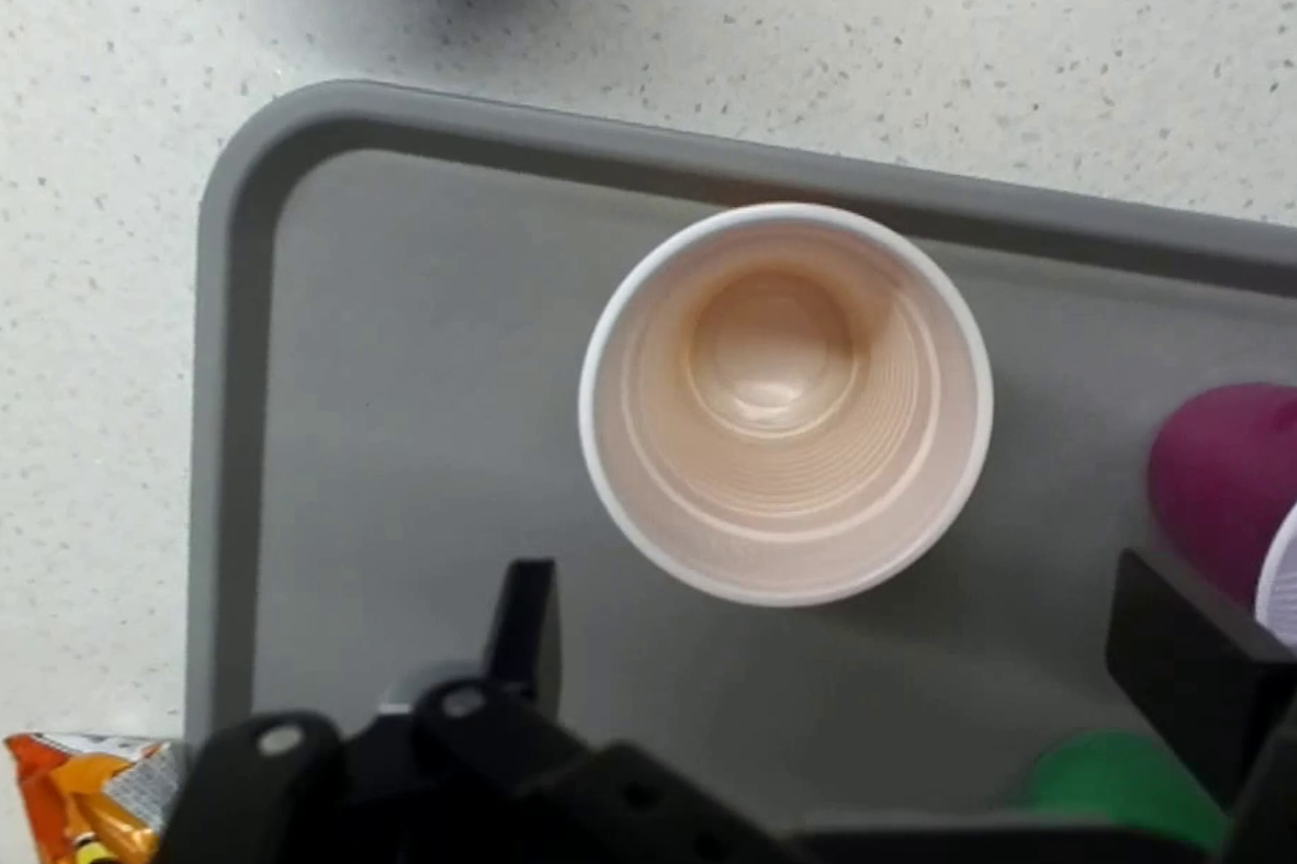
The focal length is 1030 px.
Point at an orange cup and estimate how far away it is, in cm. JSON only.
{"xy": [790, 433], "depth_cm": 34.7}
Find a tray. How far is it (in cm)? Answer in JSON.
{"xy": [406, 377], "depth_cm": 36.3}
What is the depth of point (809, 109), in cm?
32.9
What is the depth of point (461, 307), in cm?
35.5
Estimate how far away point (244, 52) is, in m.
0.342
